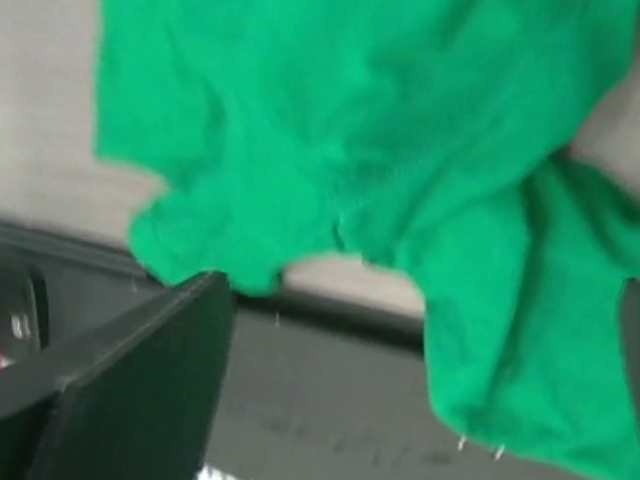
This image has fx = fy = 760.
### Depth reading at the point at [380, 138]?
27.8 centimetres

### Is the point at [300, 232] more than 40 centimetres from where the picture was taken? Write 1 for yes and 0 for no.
0

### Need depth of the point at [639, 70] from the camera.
25.6 centimetres

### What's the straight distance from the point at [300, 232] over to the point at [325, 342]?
8.5 centimetres

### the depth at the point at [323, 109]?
28.5 centimetres

